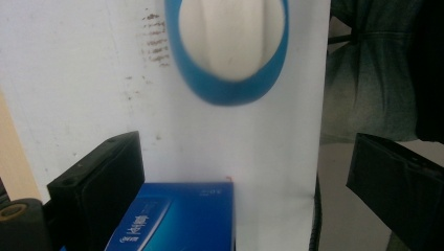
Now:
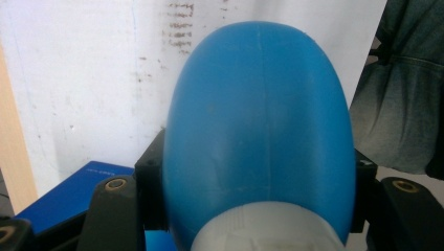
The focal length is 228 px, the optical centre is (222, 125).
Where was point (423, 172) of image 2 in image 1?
[415, 136]
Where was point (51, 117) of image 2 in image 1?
[55, 149]
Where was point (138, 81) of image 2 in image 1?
[128, 99]
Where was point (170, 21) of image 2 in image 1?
[146, 40]
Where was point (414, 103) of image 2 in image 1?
[386, 72]
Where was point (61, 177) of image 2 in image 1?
hidden
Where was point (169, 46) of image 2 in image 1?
[149, 62]
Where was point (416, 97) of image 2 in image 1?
[387, 67]
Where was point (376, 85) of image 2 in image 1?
[350, 63]
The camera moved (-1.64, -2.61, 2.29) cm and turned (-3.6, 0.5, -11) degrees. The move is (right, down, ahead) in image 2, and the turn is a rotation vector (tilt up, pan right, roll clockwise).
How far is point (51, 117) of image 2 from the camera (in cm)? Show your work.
In image 1: (55, 149)
Lens distortion: small
With the camera's turn undone = (55, 149) rotated by (3.6, -0.5, 11) degrees = (52, 102)
Disparity in y = 102 - 117 = -15 px
Pixels from centre = 102 - 125 = -23 px
Depth = (focal length * move down - pixels from centre * move ahead) / disparity = (228 * (-2.61) - (-23) * 2.29) / (-15) = (-595.08 - (-52.67)) / (-15) = -542.41 / (-15) = 36.2 cm
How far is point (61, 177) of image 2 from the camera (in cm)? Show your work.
In image 1: hidden, so can't triangulate
Estimated depth ~ 41.1 cm
